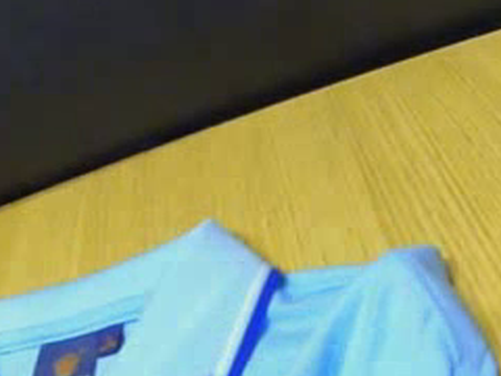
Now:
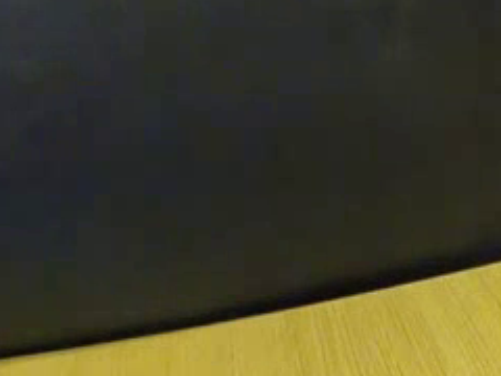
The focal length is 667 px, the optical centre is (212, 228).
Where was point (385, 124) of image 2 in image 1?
out of view
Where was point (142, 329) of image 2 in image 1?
[169, 137]
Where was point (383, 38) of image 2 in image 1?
out of view
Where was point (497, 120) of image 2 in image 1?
out of view
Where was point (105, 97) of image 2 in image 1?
out of view
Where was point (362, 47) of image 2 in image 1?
out of view
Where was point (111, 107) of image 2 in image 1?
out of view
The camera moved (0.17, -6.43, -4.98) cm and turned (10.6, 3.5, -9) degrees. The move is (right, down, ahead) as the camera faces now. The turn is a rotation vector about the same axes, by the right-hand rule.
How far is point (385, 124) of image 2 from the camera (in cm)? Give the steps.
In image 1: out of view, so can't triangulate
Depth ≈ 34.4 cm
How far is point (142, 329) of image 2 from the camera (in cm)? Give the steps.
In image 1: (169, 137)
Lens distortion: too large to triangulate
Depth ≈ 40.6 cm
